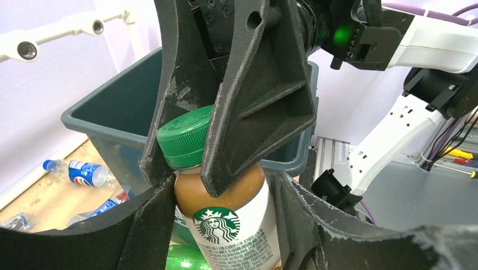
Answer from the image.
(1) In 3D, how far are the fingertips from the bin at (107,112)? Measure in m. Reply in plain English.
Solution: approx 0.312 m
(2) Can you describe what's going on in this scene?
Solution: Black gripper fingers are holding a Starbucks bottle upright in front of a large grayish bin. Clear plastic bottles lie on a wooden surface to the left, and a white and black robot arm reaches in from the right.
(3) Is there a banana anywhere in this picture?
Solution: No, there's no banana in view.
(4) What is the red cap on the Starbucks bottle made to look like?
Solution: The cap on that bottle is green rather than red, with a ridged edge.
